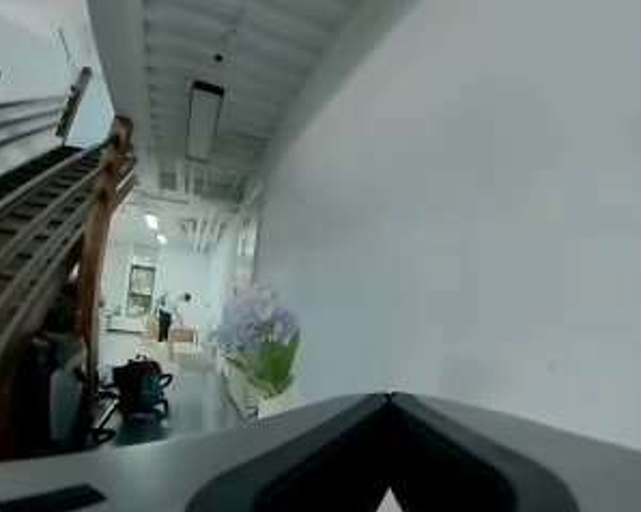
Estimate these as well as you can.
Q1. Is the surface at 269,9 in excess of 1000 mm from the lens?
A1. Yes

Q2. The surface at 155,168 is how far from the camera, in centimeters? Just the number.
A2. 381.2

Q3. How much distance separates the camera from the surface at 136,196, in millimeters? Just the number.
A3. 4275

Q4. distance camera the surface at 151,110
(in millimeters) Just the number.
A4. 2654

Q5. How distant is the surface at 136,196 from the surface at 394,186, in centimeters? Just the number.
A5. 439.8

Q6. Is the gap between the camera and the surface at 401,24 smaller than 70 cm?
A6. No

